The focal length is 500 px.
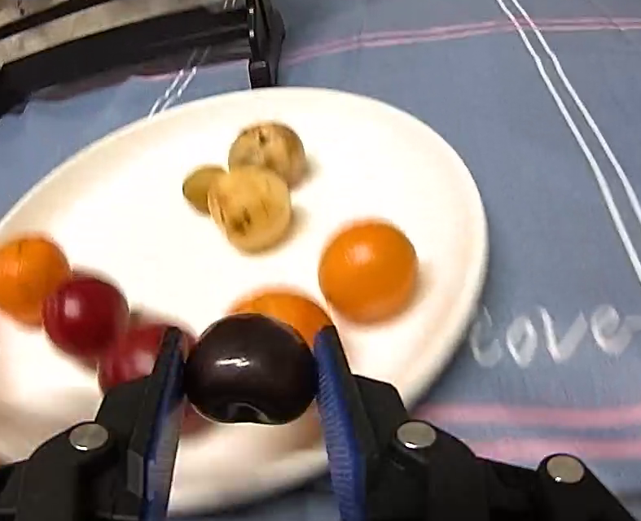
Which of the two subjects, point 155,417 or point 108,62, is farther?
point 108,62

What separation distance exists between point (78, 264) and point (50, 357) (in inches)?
2.56

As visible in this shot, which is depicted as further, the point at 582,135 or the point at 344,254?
the point at 582,135

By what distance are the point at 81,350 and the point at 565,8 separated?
0.446m

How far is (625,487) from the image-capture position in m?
0.131

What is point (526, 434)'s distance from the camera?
0.155 metres

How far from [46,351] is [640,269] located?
0.896 ft

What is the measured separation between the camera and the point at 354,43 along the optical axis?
1.280ft

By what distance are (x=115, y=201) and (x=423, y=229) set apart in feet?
0.606

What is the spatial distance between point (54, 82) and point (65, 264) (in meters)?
0.323

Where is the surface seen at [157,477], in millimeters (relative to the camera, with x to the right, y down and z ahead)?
(-26, 37, 76)

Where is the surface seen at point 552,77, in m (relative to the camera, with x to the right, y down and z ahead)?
(0.160, -0.118, 0.296)

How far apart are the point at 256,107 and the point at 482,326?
0.192m

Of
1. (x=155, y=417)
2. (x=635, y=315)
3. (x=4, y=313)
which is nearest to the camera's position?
(x=155, y=417)

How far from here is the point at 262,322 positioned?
0.385 ft

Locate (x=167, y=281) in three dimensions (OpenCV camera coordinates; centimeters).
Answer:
(-7.4, 1.1, 23.6)

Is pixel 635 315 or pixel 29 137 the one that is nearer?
pixel 635 315

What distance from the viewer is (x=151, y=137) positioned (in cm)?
30.0

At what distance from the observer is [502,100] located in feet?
0.952

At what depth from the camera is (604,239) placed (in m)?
0.202

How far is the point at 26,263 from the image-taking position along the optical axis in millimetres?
206

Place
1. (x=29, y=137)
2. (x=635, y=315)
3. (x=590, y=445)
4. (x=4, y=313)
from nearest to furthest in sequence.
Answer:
1. (x=590, y=445)
2. (x=635, y=315)
3. (x=4, y=313)
4. (x=29, y=137)

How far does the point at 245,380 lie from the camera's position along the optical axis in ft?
0.354
